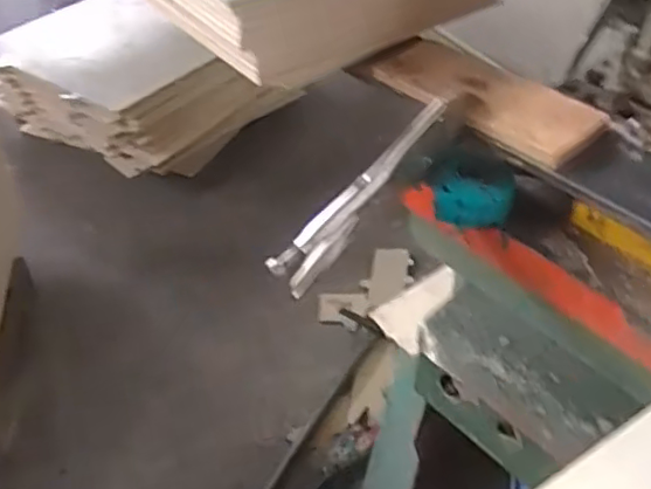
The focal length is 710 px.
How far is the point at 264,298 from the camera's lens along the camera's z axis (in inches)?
63.06

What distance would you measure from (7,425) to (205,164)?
94.3 centimetres

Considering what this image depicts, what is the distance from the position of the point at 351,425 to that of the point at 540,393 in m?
0.871

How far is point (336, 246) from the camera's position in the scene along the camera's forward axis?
0.587 meters

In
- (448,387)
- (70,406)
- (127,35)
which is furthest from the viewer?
(127,35)

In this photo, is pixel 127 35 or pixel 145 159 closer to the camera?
pixel 145 159

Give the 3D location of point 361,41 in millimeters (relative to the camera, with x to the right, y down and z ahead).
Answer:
(36, -202, 691)

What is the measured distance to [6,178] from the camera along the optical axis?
69.25 inches

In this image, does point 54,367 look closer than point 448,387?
No

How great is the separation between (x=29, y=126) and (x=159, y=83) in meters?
0.518

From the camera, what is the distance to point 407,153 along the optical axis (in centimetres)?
60.3

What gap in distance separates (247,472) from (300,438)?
119 mm

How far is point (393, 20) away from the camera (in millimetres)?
686

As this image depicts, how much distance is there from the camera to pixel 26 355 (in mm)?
1525

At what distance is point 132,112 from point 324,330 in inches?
32.12

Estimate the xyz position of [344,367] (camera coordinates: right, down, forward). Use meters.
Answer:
(0.040, 0.253, 1.502)

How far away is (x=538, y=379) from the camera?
23.90 inches

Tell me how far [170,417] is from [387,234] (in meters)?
0.745

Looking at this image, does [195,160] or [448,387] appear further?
[195,160]

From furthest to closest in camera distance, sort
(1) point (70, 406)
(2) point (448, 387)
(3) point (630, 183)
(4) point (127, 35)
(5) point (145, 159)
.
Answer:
(4) point (127, 35), (5) point (145, 159), (1) point (70, 406), (2) point (448, 387), (3) point (630, 183)

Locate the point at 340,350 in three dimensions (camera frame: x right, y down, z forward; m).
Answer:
(0.033, 0.221, 1.528)

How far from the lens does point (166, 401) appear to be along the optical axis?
146.9cm

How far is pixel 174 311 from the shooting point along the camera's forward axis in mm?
1619
